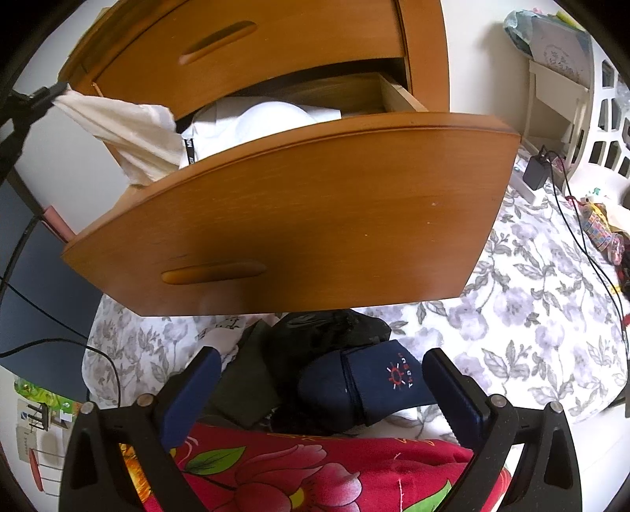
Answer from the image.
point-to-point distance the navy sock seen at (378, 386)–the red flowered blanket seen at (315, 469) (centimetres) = 13.8
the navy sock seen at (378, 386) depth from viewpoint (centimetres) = 22.0
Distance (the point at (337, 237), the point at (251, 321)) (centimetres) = 18.2
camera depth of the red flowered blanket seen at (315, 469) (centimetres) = 9.7
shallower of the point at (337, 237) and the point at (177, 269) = point at (337, 237)
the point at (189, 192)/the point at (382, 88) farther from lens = point at (382, 88)
